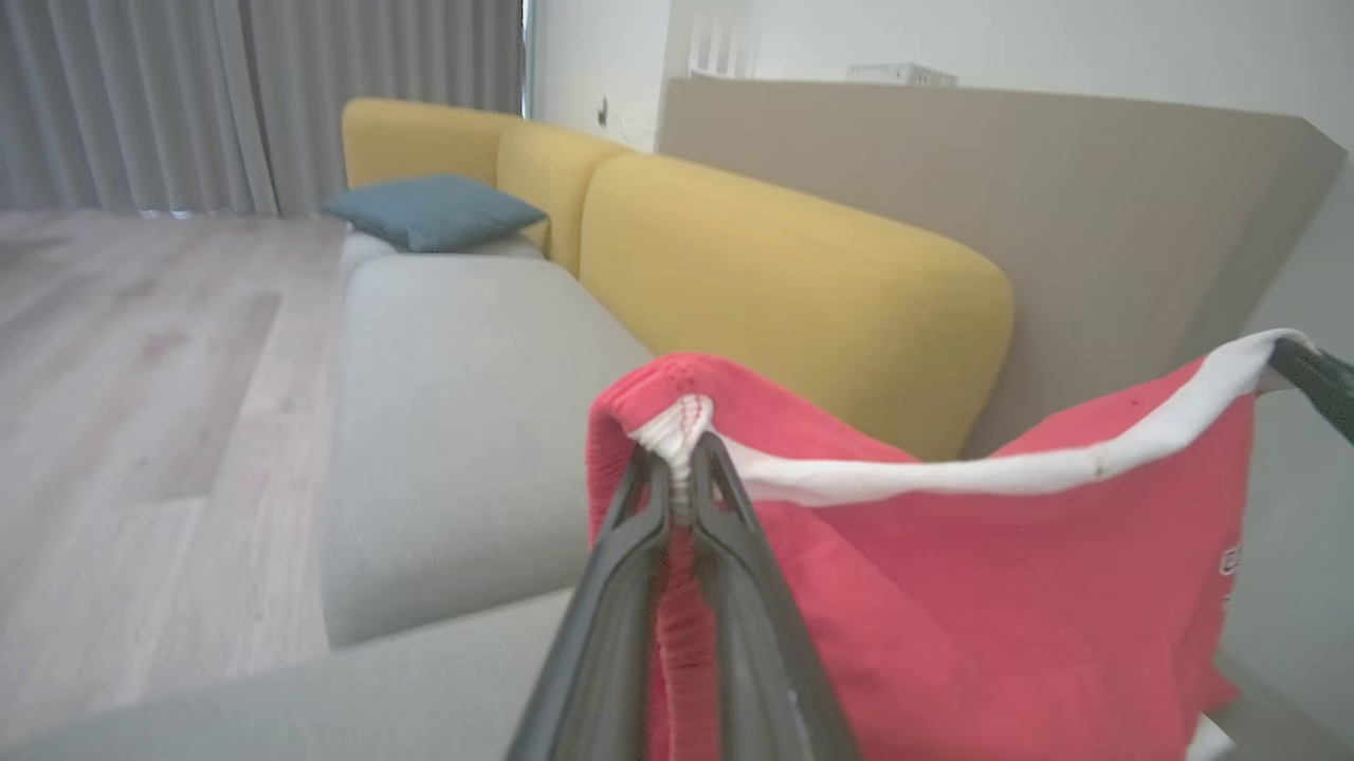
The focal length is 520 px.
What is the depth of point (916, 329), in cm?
64.1
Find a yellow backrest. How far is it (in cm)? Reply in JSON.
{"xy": [749, 273], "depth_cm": 83.4}
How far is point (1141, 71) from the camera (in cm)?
80.6
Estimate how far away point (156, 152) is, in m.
2.48
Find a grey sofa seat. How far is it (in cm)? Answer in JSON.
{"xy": [487, 350], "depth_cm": 89.1}
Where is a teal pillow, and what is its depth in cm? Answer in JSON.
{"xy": [439, 212], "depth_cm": 145.0}
